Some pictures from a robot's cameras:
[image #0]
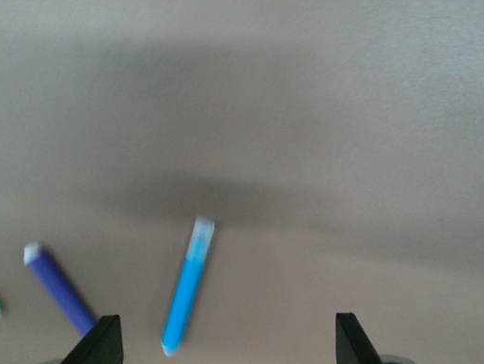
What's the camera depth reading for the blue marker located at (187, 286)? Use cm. around 28.8 cm
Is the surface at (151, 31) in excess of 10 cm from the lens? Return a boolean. true
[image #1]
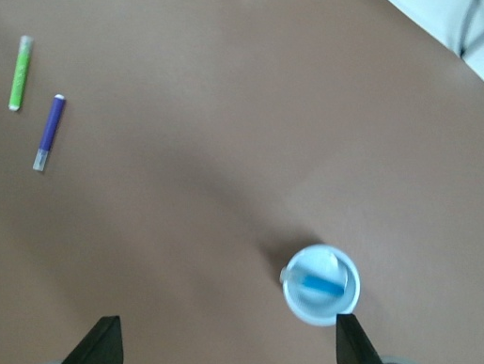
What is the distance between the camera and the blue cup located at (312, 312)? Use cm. around 45.4 cm
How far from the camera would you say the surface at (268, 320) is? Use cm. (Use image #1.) around 52.2 cm
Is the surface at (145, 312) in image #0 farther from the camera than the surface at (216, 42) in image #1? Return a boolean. false
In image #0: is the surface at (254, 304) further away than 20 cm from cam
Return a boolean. true
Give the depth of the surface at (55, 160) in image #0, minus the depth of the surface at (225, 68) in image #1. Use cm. -30.0 cm
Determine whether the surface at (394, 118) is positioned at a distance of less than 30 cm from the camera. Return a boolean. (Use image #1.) false
